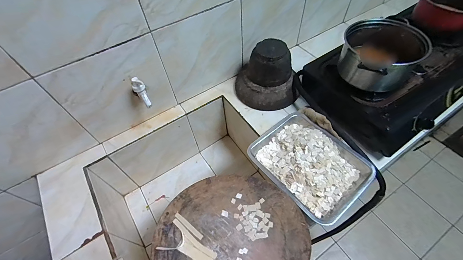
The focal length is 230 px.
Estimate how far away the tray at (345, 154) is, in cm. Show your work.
Opposite edges: (270, 127), (351, 205)
Physical size ≈ 32.5 cm
Size in the image = √((351 − 270)² + (205 − 127)²) = 112 px
Depth = focal length × physical size ÷ size in the image = 230 × 32.5 ÷ 112 = 66.7 cm
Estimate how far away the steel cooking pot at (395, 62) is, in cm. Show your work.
Opposite edges: (340, 52), (431, 52)
Physical size ≈ 26.2 cm
Size in the image = 431 − 340 = 91 px
Depth = focal length × physical size ÷ size in the image = 230 × 26.2 ÷ 91 = 66.2 cm
